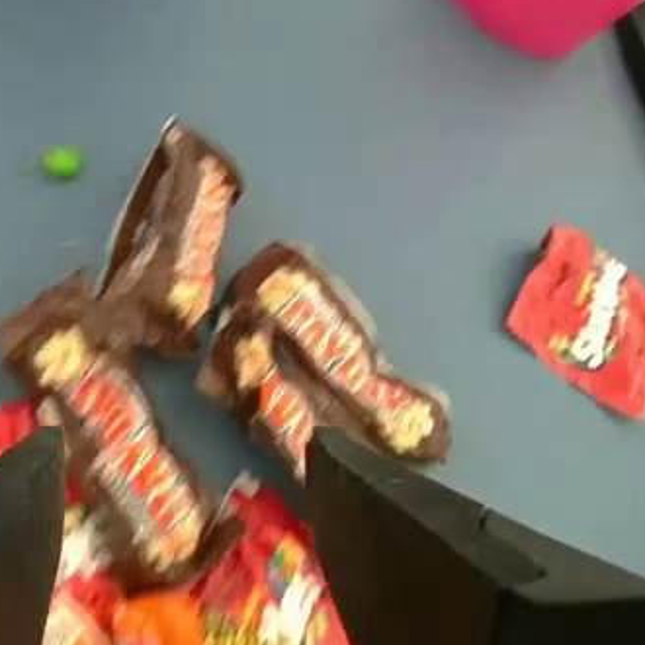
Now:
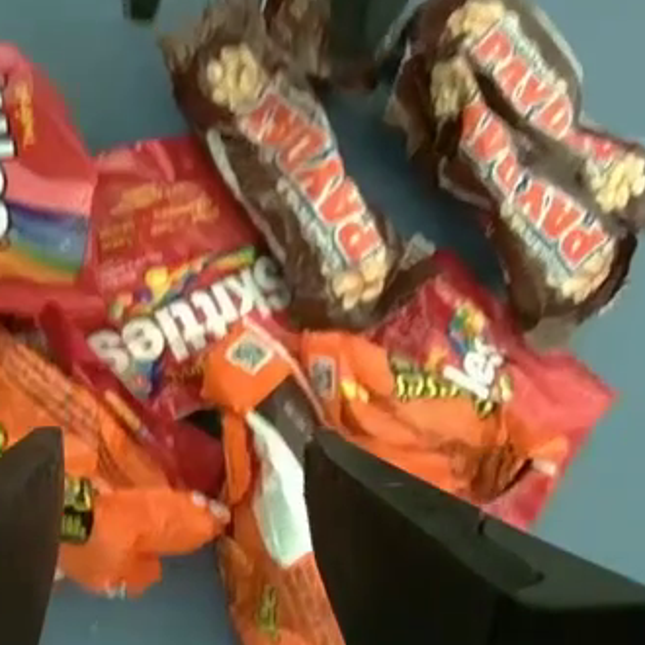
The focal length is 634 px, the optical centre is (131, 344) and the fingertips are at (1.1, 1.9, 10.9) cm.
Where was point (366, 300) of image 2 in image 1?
[180, 558]
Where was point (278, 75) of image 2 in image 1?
[102, 354]
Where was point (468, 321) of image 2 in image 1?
[287, 556]
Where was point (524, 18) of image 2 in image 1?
[324, 285]
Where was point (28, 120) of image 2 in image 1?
out of view
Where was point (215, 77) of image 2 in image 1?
[44, 361]
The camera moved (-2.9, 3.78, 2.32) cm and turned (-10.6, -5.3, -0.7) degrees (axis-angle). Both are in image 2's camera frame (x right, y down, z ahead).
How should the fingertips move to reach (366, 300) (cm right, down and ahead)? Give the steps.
Match in image 1: (180, 558)
Lens distortion: small
Without the rotation = (180, 558) rotated by (10.6, 5.3, 0.7) degrees = (234, 436)
Shift in y = 436 - 300 = 136 px
Pixels from centre = 436 - 344 = 92 px
Depth = (focal length * move down - pixels from centre * move ahead) / shift = (634 * 3.78 - 92 * 2.32) / 136 = (2396.52 - 213.44) / 136 = 2183.08 / 136 = 16.1 cm
Right of the camera = (x - centre x) * depth / focal length = (366 - 131) * 16.1 / 634 = 6.0 cm
Down from the camera = (y - centre y) * depth / focal length = (300 - 344) * 16.1 / 634 = -1.1 cm
Offset = (right, down, depth) - fingertips = (6.0, -1.1, 16.1) - (1.1, 1.9, 10.9) = (4.9, -3.0, 5.2) cm
Between the fingers? no
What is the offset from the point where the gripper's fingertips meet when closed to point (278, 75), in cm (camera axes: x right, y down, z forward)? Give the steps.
Match in image 1: (102, 354)
Lens distortion: small
Without the rotation = (102, 354) rotated by (10.6, 5.3, 0.7) degrees = (161, 236)
Shift in y = 236 - 75 = 161 px
Pixels from centre = 236 - 344 = -108 px
Depth = (focal length * move down - pixels from centre * move ahead) / shift = (634 * 3.78 - (-108) * 2.32) / 161 = (2396.52 - (-250.56)) / 161 = 2647.08 / 161 = 16.4 cm
Right of the camera = (x - centre x) * depth / focal length = (278 - 131) * 16.4 / 634 = 3.8 cm
Down from the camera = (y - centre y) * depth / focal length = (75 - 344) * 16.4 / 634 = -7.0 cm
Offset = (right, down, depth) - fingertips = (3.8, -7.0, 16.4) - (1.1, 1.9, 10.9) = (2.7, -8.9, 5.5) cm
Between the fingers? no
